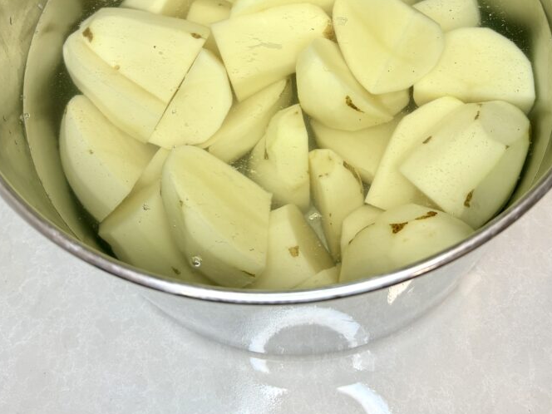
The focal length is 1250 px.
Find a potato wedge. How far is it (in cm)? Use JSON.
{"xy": [216, 217], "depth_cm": 50.2}
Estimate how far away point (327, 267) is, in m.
0.52
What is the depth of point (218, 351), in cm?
54.4
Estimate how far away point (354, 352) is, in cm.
54.0
